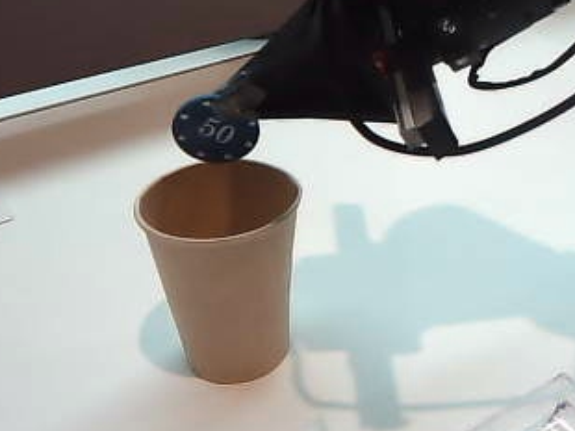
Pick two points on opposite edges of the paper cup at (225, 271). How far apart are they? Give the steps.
Real size ≈ 6.2 cm
Edge pixels: (155, 265), (290, 277)
Size in pixels = √((290 − 155)² + (277 − 265)²) = 136 px
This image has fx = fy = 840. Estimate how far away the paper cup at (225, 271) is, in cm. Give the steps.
Distance = focal length × real size ÷ size in pixels = 840 × 6.2 ÷ 136 = 38.3 cm
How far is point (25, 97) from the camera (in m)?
0.703
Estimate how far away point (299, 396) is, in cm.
40.8
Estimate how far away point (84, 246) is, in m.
0.518
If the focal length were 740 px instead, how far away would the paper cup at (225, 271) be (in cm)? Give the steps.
Distance = focal length × real size ÷ size in pixels = 740 × 6.2 ÷ 136 = 33.7 cm
